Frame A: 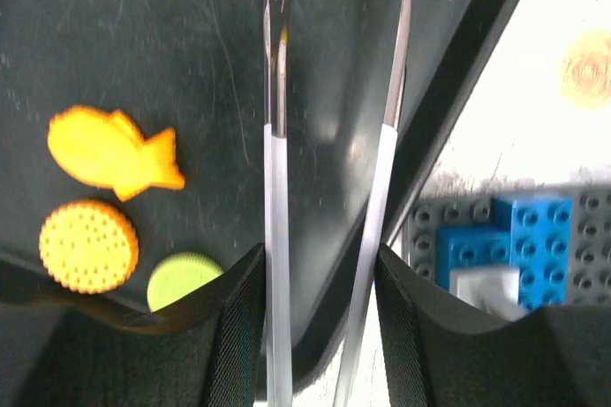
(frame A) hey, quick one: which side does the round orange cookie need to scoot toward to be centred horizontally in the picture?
right
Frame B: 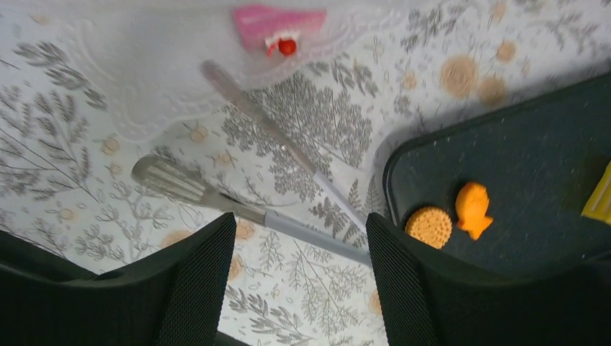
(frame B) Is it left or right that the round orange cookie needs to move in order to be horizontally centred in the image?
left
